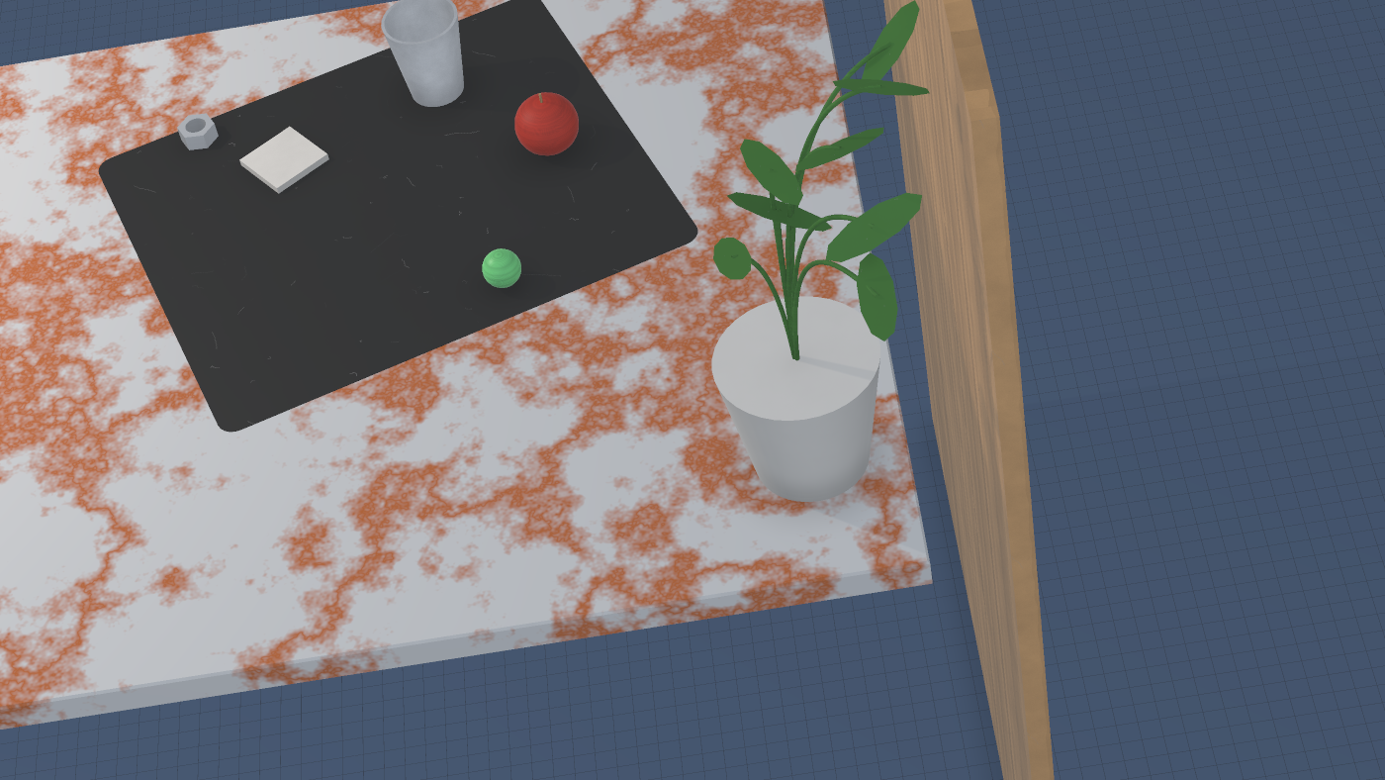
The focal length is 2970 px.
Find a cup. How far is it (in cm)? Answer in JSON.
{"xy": [426, 48], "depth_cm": 281.9}
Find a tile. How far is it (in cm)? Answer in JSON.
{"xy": [284, 159], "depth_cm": 285.1}
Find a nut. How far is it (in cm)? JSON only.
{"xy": [197, 132], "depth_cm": 288.1}
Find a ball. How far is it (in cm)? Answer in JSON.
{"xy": [502, 268], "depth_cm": 267.5}
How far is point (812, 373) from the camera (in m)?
2.406
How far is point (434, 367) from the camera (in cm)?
264.5
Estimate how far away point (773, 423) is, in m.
2.382
